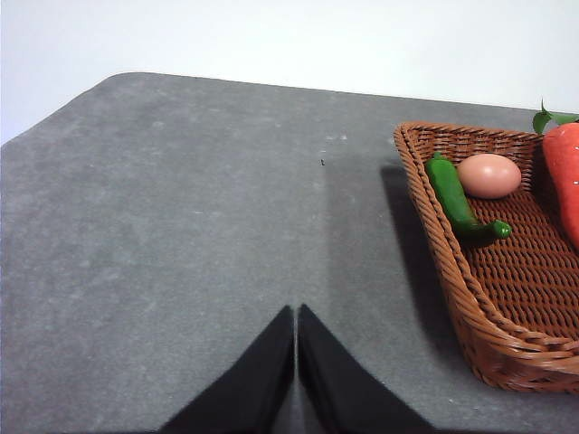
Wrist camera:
What's nearer the camera in this picture, the brown wicker basket @ (488, 316) or the spot at pixel (210, 202)?

The brown wicker basket @ (488, 316).

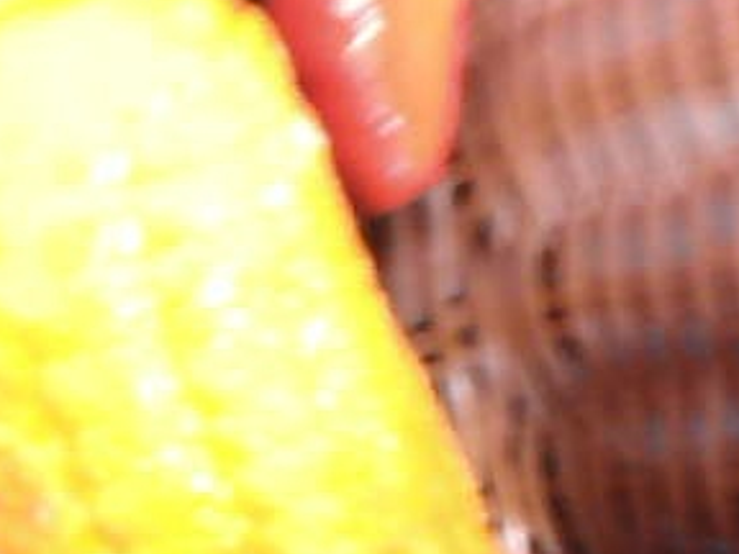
What's nearer the camera in this picture, the woven basket @ (694, 270) or the corn @ (206, 527)?

The corn.

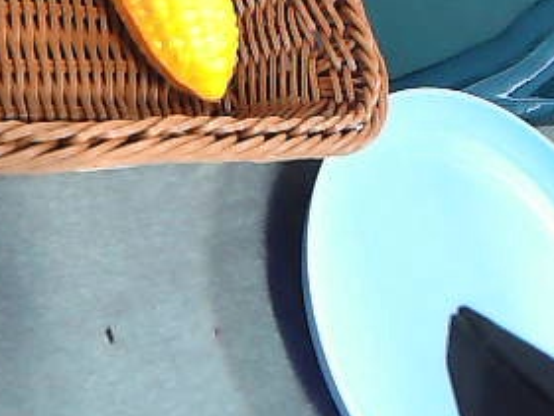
What's nearer the camera in this picture, the spot at pixel (470, 385) or the spot at pixel (32, 40)?

The spot at pixel (470, 385).

